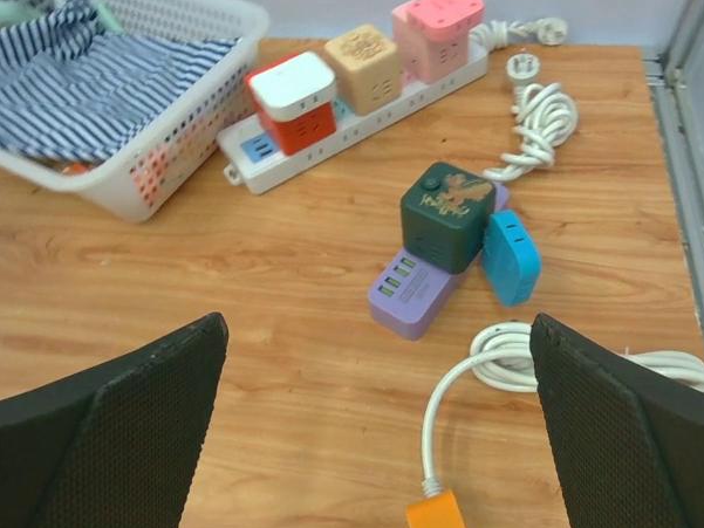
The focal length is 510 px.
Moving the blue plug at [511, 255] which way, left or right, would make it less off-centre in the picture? left
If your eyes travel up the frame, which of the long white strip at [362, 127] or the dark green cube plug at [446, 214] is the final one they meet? the long white strip
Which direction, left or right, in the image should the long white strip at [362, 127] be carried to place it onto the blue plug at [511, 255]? right
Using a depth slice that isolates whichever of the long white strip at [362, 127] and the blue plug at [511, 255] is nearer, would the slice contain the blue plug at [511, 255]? yes
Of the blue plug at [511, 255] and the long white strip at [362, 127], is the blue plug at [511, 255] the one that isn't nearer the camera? no
